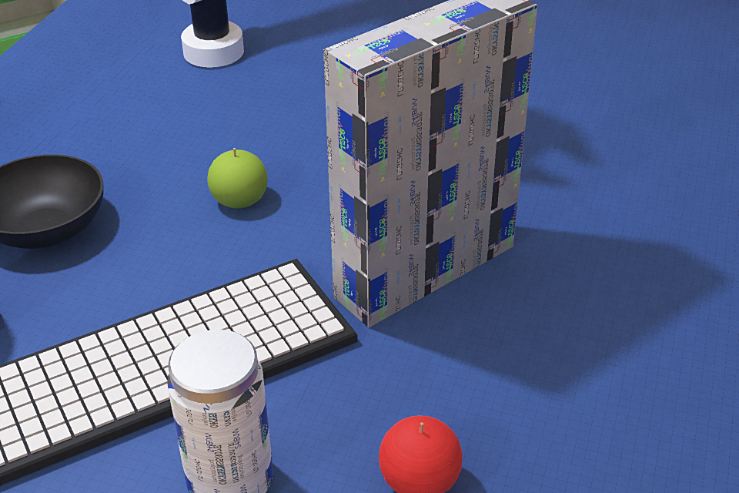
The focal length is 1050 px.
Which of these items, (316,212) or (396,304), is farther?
(316,212)

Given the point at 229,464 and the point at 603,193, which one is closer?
the point at 229,464

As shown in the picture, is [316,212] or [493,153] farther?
[316,212]

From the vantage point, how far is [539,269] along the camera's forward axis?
42.95 inches

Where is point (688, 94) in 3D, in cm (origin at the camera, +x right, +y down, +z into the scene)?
(41.2, -19.6, 135.6)

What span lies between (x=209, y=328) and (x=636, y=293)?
42.7 centimetres

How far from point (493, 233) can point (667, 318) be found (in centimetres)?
19.1

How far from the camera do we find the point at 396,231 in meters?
0.977

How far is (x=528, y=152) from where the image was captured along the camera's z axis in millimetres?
1258

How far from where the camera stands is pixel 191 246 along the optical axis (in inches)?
44.34

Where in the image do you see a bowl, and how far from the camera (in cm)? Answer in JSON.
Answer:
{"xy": [47, 199], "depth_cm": 118.2}

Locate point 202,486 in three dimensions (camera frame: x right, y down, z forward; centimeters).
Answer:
(-13.4, 19.1, 83.9)

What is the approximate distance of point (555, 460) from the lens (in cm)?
89.8

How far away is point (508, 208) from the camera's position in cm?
107.7

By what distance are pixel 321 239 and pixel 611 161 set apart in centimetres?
36.7

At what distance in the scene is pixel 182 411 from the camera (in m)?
0.788

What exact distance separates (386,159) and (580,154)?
415 millimetres

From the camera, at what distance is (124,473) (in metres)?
0.892

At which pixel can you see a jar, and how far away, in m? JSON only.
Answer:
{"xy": [220, 414], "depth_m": 0.780}
